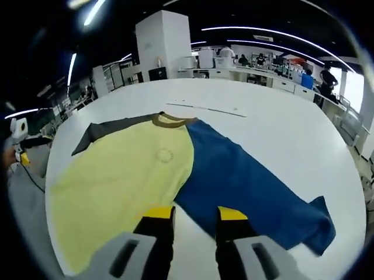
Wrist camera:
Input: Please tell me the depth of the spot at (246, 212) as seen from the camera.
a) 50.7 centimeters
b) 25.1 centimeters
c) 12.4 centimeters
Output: c
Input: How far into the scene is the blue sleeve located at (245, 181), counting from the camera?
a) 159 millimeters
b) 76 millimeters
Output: a
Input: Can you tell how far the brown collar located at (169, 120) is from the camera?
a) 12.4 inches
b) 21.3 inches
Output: a
